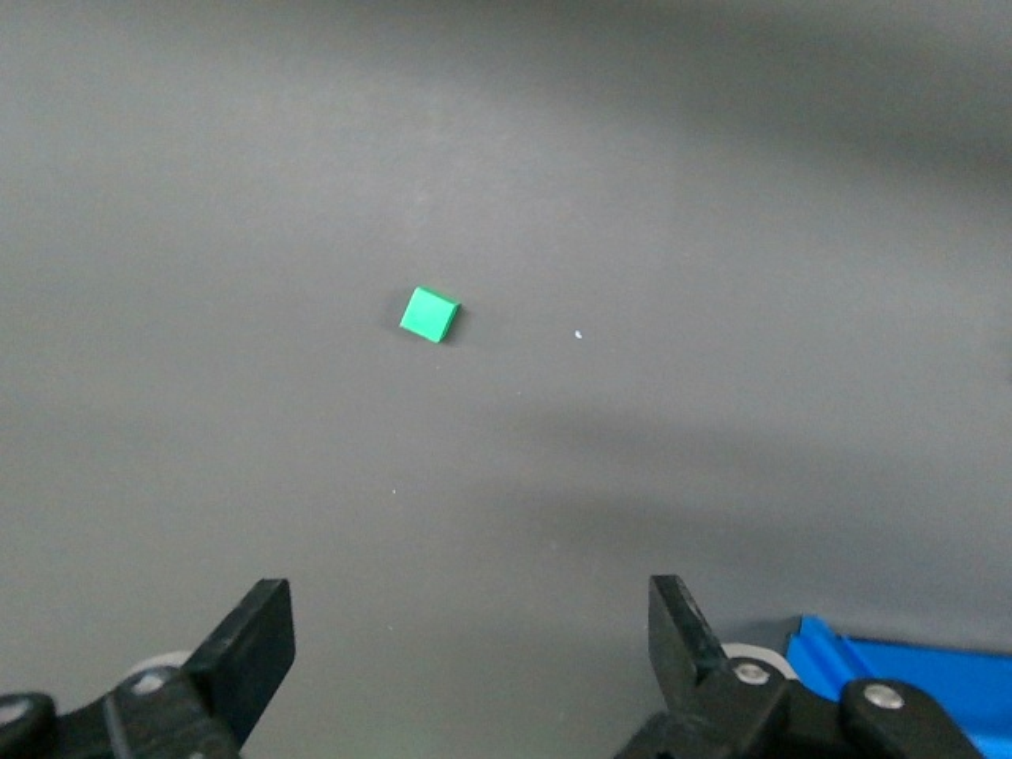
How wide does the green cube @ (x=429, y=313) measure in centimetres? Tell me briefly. It measures about 4.2 centimeters.
